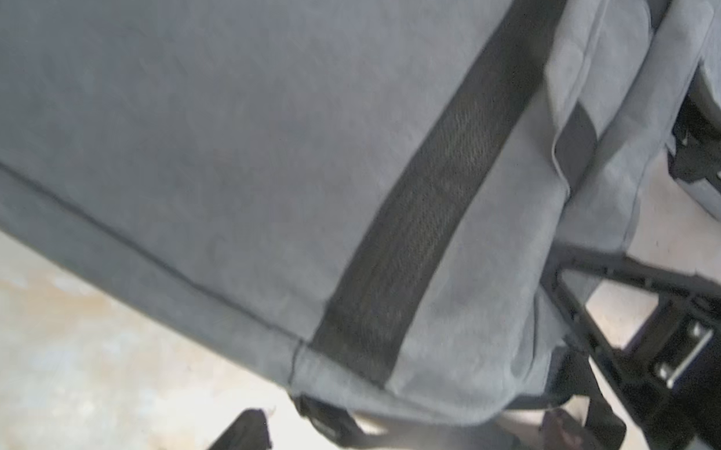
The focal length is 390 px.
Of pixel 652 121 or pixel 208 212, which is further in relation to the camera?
pixel 652 121

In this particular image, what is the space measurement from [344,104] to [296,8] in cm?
3.6

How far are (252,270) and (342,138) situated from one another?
0.183 feet

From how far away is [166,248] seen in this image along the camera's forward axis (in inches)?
5.44

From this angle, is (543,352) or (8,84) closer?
(8,84)

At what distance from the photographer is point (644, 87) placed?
0.185 m

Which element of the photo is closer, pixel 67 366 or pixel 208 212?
pixel 208 212

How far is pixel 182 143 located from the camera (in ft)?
0.437

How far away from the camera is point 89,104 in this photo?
0.123 m

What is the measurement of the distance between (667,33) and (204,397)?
30.3 centimetres

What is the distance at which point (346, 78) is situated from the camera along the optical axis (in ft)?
0.465

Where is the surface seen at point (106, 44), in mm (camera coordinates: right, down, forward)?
(-79, -53, 122)

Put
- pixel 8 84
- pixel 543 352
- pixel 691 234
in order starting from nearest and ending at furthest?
pixel 8 84
pixel 543 352
pixel 691 234

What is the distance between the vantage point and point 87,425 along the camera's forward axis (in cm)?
19.1

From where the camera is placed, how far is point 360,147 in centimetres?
14.6

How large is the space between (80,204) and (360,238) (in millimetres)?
91

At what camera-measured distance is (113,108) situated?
0.125m

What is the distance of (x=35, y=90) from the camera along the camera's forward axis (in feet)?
0.387

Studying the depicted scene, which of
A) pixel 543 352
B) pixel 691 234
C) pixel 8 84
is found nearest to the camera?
pixel 8 84

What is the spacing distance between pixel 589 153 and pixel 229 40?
0.525 feet

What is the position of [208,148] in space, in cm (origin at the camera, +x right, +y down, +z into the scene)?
(-5.2, -2.5, 13.6)

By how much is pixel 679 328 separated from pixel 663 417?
33mm

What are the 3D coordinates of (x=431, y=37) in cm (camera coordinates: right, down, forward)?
(2.9, -7.0, 14.8)
